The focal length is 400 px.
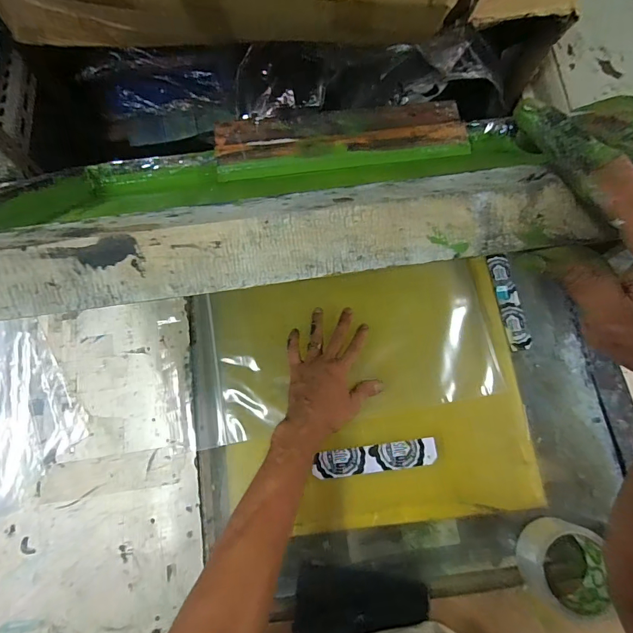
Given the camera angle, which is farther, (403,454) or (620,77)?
(620,77)

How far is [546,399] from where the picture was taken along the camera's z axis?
21.52 inches

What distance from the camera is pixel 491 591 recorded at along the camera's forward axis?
0.485 metres

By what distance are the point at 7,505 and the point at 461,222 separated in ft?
2.002

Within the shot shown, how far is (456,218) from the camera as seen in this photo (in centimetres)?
18.9

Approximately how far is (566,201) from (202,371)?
1.535 feet

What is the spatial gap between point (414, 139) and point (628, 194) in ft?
1.345

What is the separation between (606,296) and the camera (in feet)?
0.621

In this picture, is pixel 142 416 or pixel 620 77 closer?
pixel 142 416

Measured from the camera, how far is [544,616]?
1.533ft

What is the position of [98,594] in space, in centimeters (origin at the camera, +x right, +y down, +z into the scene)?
(-25.6, 32.4, 47.5)

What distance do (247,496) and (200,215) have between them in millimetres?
321

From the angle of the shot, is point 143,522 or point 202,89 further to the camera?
point 202,89

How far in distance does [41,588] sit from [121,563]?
9.3 cm

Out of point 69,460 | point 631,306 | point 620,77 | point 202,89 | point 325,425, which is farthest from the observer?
point 202,89

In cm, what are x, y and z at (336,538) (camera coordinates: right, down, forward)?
(3.8, 42.3, 77.9)

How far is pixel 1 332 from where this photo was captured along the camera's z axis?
0.547 meters

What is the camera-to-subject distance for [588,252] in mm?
198

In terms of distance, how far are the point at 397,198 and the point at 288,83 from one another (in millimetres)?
643

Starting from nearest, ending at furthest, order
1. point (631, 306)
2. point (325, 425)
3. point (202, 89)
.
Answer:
point (631, 306)
point (325, 425)
point (202, 89)

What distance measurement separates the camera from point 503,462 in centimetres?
54.2

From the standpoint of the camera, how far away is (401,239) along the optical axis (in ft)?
0.627

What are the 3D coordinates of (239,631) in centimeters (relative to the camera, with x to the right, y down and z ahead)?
(-6.2, 25.2, 32.8)
